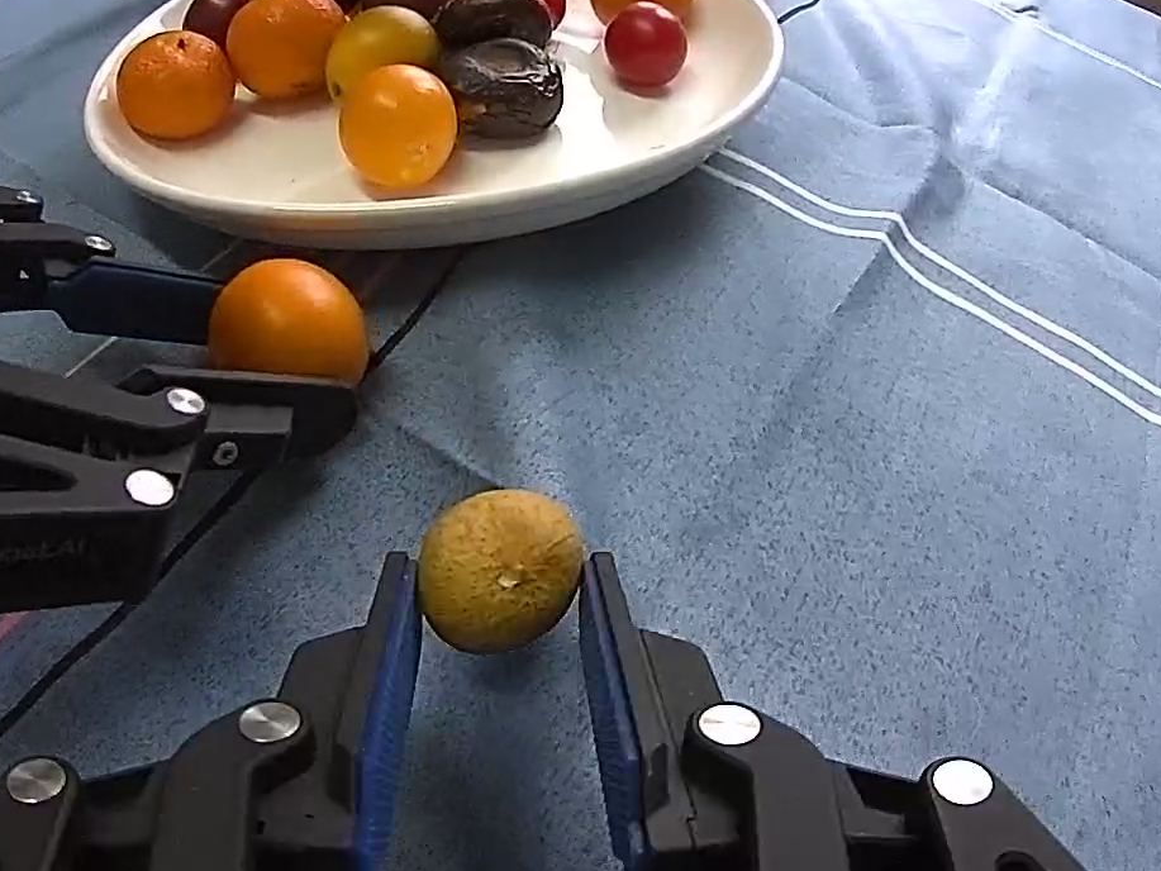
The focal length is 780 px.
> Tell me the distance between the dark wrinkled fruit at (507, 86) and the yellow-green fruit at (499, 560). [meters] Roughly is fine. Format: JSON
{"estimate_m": 0.17}
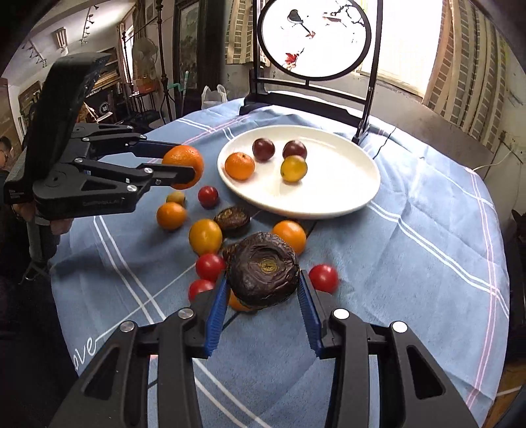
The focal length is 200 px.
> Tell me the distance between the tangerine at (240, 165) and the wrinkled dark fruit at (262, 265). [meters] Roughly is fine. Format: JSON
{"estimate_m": 0.20}
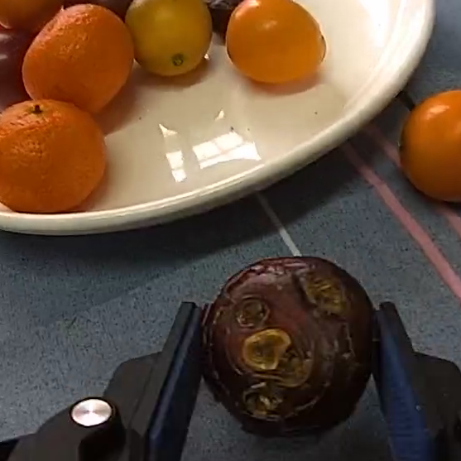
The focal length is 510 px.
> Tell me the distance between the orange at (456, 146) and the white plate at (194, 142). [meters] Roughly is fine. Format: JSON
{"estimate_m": 0.09}
